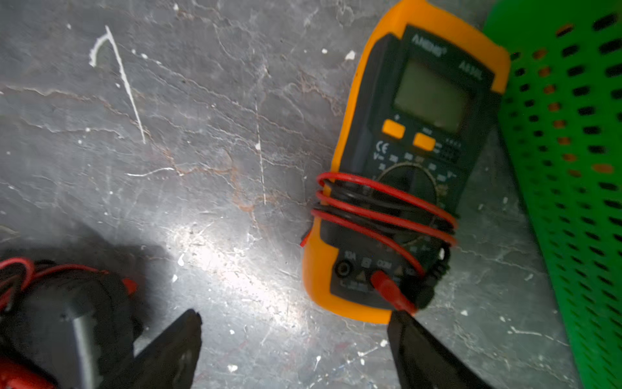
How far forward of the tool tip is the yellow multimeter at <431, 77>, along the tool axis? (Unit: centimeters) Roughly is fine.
5 cm.
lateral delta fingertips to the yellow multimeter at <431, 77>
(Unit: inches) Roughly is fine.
2 in to the right.
